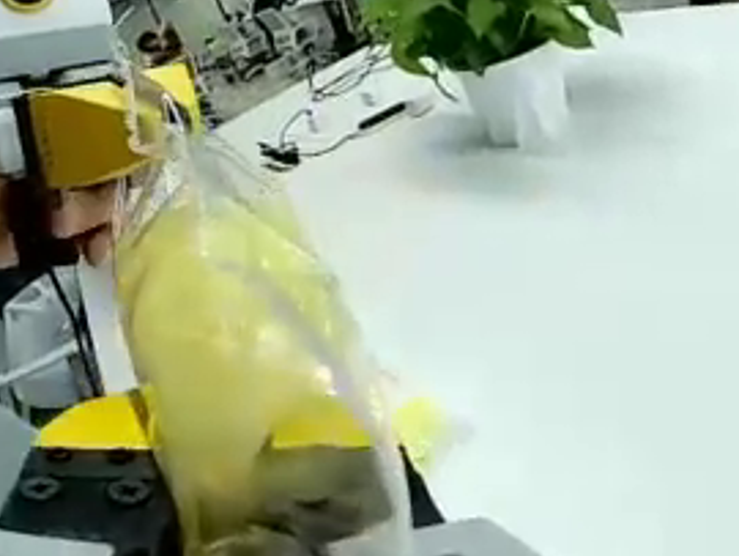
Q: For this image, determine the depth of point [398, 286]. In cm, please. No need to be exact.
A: 63 cm
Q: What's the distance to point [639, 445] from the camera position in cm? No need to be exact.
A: 35 cm
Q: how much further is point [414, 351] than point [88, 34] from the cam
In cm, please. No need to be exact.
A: 33 cm
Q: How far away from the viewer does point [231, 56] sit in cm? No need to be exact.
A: 501 cm
